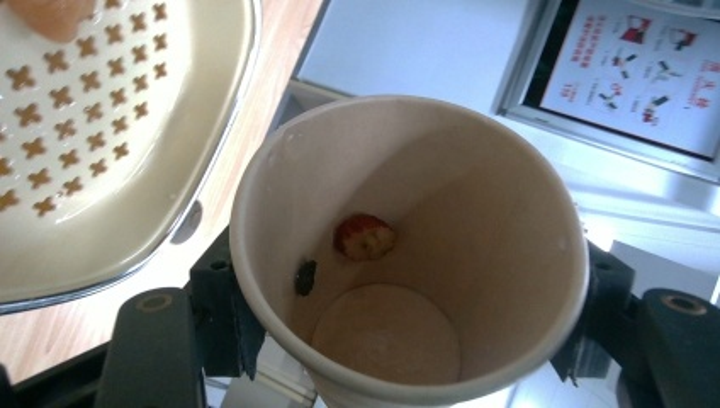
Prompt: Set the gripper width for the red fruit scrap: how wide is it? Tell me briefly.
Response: Maybe 23 mm.

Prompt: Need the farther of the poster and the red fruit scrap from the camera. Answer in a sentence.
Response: The poster is the farther one.

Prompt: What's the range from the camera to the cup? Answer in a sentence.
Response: Its depth is about 138 mm.

